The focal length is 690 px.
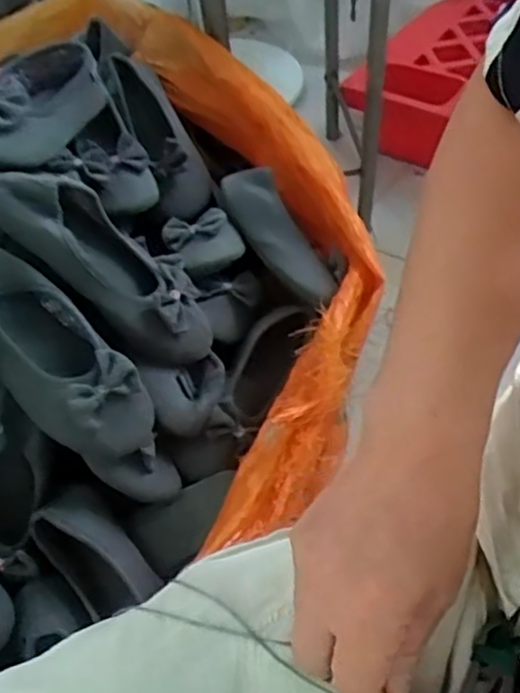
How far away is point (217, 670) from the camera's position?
1.070ft

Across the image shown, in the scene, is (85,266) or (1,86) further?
(1,86)

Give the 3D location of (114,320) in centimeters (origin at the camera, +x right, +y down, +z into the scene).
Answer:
(-13.7, -2.3, 65.7)

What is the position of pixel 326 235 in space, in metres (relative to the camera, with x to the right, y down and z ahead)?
(0.085, -0.140, 0.892)

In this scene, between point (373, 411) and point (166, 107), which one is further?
point (166, 107)

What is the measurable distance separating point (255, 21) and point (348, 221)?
1.317 metres

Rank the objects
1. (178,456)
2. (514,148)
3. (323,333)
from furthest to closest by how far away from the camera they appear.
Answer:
1. (178,456)
2. (323,333)
3. (514,148)

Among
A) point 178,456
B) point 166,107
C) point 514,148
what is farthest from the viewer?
point 166,107

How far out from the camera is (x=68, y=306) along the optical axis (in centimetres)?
64.1

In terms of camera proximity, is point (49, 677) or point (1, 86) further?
point (1, 86)

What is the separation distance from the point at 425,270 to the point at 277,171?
1.796 ft

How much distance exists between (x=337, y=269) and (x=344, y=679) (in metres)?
0.525

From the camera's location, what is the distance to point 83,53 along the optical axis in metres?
0.826

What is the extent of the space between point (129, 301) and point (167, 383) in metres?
0.091

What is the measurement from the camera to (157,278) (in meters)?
0.701

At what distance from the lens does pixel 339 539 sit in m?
0.291

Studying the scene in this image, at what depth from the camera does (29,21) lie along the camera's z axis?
1423 millimetres

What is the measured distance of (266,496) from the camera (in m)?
0.582

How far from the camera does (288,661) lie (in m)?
0.326

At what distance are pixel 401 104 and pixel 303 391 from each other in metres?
0.796

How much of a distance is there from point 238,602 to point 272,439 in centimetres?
25.9

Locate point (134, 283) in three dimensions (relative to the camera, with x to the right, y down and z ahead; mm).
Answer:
(-122, -61, 681)

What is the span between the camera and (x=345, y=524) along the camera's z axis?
0.963 feet
